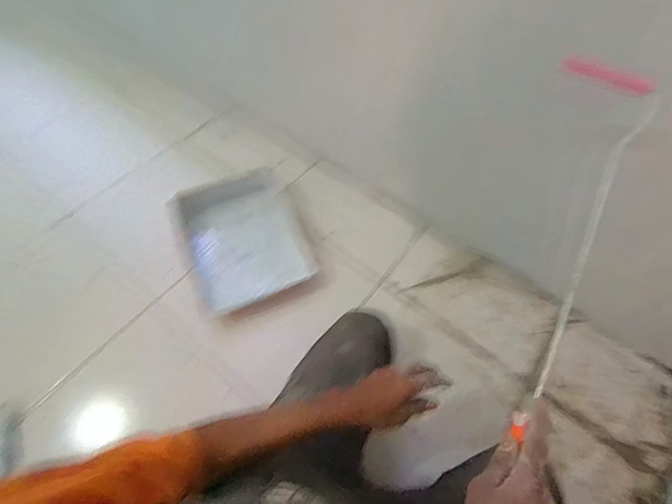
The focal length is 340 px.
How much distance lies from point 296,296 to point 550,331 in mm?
609

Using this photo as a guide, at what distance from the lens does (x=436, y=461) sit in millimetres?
690

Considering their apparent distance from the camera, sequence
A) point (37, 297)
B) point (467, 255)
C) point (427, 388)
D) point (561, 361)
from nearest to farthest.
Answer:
point (427, 388)
point (561, 361)
point (467, 255)
point (37, 297)

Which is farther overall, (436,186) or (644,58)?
(436,186)

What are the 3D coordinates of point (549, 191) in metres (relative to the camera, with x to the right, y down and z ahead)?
(0.509, -0.144, 0.822)

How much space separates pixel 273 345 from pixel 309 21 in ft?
2.853

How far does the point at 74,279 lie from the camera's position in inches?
44.67

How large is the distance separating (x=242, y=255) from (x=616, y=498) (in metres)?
0.945

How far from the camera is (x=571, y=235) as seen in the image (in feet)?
2.654

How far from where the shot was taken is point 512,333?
822 mm

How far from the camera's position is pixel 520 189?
85.9 centimetres

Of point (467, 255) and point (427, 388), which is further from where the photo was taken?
point (467, 255)

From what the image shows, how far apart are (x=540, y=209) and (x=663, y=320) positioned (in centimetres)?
32.3

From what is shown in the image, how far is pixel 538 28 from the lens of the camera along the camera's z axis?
2.371 feet

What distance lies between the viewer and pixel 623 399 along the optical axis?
746 millimetres

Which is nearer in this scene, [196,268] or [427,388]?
[427,388]

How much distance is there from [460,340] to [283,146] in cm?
78.9

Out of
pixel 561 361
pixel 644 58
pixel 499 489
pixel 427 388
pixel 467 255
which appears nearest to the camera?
pixel 499 489

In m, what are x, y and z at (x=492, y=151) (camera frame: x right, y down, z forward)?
(0.394, -0.253, 0.864)

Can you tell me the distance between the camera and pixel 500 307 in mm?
853

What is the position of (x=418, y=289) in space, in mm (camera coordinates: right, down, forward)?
(211, 96, 883)

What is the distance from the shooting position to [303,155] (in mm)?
1121

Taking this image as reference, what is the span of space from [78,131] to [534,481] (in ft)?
3.833
